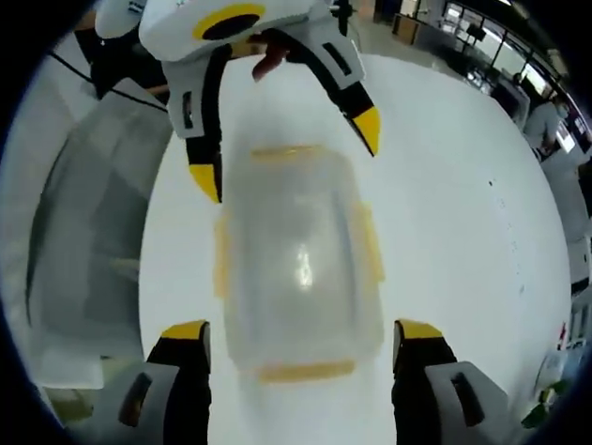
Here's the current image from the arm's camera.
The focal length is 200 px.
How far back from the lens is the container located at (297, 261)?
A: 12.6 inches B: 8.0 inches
B
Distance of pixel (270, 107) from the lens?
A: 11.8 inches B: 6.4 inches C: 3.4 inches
A
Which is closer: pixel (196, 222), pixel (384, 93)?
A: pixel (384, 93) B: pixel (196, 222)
B
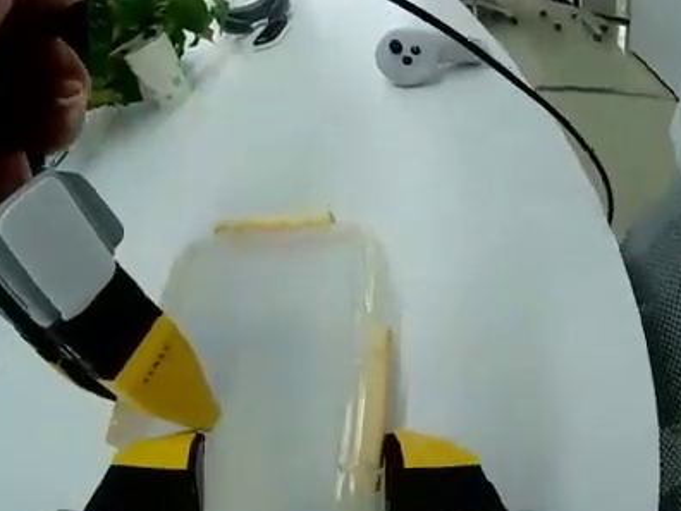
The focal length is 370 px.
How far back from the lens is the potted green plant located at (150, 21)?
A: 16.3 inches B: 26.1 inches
A
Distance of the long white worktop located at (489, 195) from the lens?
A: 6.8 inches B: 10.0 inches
B
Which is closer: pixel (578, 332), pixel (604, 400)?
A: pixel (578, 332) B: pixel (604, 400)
B
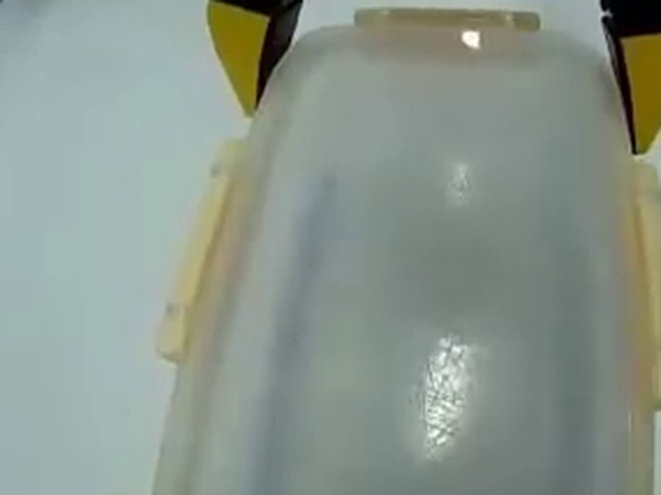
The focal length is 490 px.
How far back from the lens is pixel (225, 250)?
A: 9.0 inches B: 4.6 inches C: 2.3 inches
B
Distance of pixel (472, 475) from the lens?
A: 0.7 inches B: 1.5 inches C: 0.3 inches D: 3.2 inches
D
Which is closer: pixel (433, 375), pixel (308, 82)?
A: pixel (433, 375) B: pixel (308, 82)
A
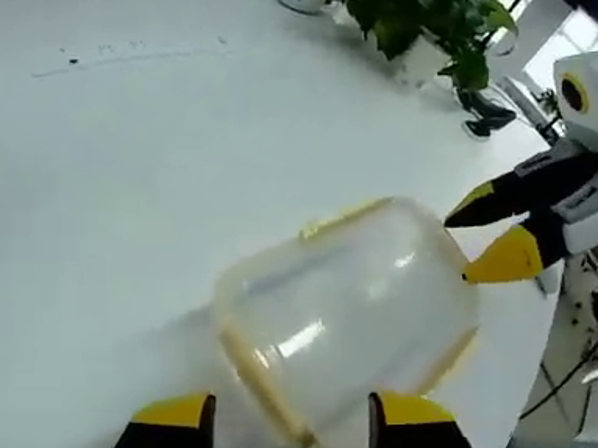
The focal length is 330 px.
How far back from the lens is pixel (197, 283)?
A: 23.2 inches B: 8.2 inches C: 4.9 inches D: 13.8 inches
B
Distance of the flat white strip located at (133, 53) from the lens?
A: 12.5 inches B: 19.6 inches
A
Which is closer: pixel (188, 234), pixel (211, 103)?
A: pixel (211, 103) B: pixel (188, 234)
B
